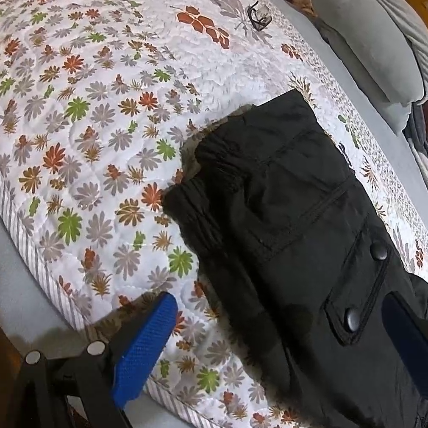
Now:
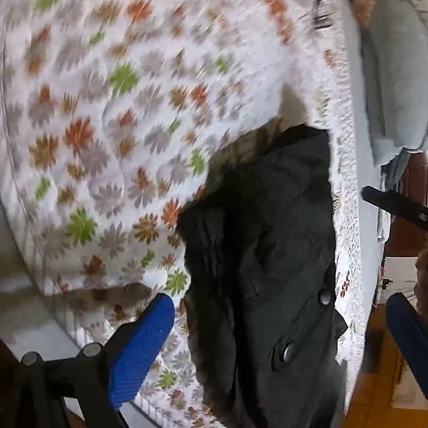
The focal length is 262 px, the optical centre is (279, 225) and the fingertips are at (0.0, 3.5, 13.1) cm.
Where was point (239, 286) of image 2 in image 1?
[239, 241]
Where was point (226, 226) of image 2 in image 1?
[208, 191]
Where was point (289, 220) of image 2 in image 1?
[278, 169]
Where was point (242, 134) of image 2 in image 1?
[211, 123]
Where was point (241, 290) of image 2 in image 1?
[242, 243]
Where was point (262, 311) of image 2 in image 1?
[281, 264]
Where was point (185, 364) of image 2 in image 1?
[225, 358]
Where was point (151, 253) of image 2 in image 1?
[140, 234]
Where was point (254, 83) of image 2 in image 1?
[205, 82]
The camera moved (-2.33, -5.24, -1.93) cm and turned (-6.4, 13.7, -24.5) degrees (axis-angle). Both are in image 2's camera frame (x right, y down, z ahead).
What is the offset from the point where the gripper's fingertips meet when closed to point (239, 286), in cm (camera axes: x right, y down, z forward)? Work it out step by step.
In image 1: (239, 241)
Lens distortion: small
Without the rotation = (239, 241) rotated by (6.4, -13.7, 24.5) degrees = (176, 179)
Parallax in y = 179 - 286 = -107 px
Pixels from centre = 179 - 225 = -46 px
Depth = (focal length * move down - pixels from centre * move ahead) / parallax = (262 * (-5.24) - (-46) * (-1.93)) / (-107) = (-1372.88 - 88.78) / (-107) = -1461.66 / (-107) = 13.7 cm
Right of the camera ~ -2.2 cm
Down from the camera ~ 3.3 cm
From the fingertips = (right, down, depth) - fingertips = (-2.2, 3.3, 13.7) - (0.0, 3.5, 13.1) = (-2.2, -0.2, 0.6) cm
Between the fingers? maybe
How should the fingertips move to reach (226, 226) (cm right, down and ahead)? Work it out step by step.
In image 1: (208, 191)
Lens distortion: small
Without the rotation = (208, 191) rotated by (6.4, -13.7, 24.5) degrees = (164, 113)
Parallax in y = 113 - 226 = -113 px
Pixels from centre = 113 - 225 = -112 px
Depth = (focal length * move down - pixels from centre * move ahead) / parallax = (262 * (-5.24) - (-112) * (-1.93)) / (-113) = (-1372.88 - 216.16) / (-113) = -1589.04 / (-113) = 14.1 cm
Right of the camera = (x - centre x) * depth / focal length = (226 - 279) * 14.1 / 262 = -2.9 cm
Down from the camera = (y - centre y) * depth / focal length = (226 - 225) * 14.1 / 262 = 0.1 cm
From the fingertips = (right, down, depth) - fingertips = (-2.9, 0.1, 14.1) - (0.0, 3.5, 13.1) = (-2.9, -3.4, 1.0) cm
Between the fingers? no
